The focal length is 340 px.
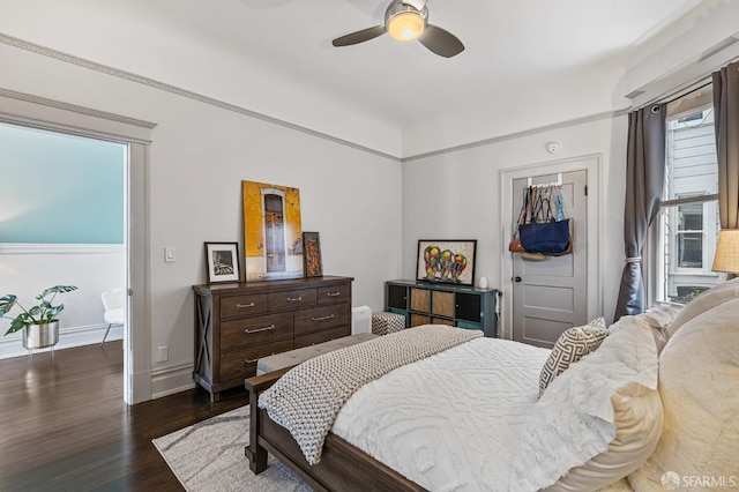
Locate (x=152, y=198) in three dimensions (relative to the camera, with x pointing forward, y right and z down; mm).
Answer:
(2859, -1799, -398)

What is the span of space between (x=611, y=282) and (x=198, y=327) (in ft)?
13.1

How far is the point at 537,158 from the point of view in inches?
156

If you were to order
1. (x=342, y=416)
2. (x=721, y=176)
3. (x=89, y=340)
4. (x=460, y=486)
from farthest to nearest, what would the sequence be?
(x=89, y=340) > (x=721, y=176) > (x=342, y=416) > (x=460, y=486)

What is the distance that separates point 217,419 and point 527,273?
136 inches

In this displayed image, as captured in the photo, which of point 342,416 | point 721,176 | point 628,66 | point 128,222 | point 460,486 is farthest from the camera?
point 628,66

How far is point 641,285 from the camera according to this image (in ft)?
10.3

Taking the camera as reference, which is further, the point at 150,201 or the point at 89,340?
the point at 89,340

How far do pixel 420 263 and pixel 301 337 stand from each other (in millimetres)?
2211

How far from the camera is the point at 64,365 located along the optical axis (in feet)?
11.9

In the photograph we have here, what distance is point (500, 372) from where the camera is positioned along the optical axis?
5.75ft

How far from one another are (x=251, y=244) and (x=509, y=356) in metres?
2.55

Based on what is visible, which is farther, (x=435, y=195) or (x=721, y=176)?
(x=435, y=195)

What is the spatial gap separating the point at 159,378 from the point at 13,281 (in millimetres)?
2775

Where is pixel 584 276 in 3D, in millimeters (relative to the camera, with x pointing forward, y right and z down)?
(3629, 2271, 323)

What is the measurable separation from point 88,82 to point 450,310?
4.07 metres

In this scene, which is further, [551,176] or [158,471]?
[551,176]

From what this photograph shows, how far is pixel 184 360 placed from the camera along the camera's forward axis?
306cm

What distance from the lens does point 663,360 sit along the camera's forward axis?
1.01 m

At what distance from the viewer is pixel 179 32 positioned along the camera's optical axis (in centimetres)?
290

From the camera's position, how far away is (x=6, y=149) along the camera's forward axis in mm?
4031

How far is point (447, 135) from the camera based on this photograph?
15.4 feet

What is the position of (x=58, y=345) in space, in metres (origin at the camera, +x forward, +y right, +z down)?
(4.23, -3.83, 1.23)
